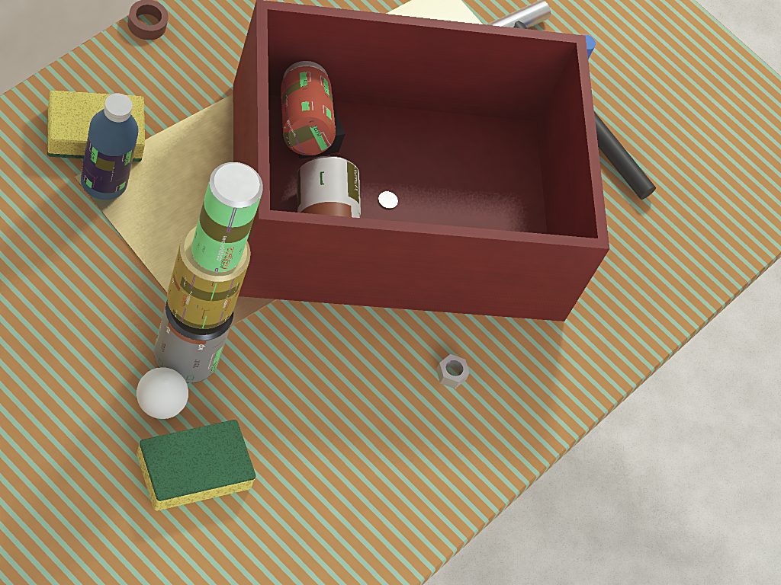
Question: distance from camera to the can @ (203,288)? Answer in a sentence.
Answer: From the viewpoint of this photo, the can @ (203,288) is 2.06 metres away.

Question: Which one is deeper in the image, pixel (614,34) or the ball @ (162,393)? Answer in a sentence.
Answer: As for the ball @ (162,393) and pixel (614,34), the farther away is pixel (614,34).

Question: For this image, determine the depth of the jar @ (307,109). Answer in a sentence.
Answer: Measured from the camera, the jar @ (307,109) is 2.27 metres away.

Question: How far back from the lens is the nut @ (456,365)? Answer in a sentence.
Answer: Along the camera's viewing axis, the nut @ (456,365) is 2.31 metres out.

Question: Which of pixel (661,509) and pixel (462,15) is the camera farther from? Answer in a sentence.
Answer: Of pixel (661,509) and pixel (462,15), the more distant from the viewpoint is pixel (661,509).

Question: what depth is pixel (576,294) at
Answer in a sentence.
Answer: From the viewpoint of this photo, pixel (576,294) is 2.32 metres away.

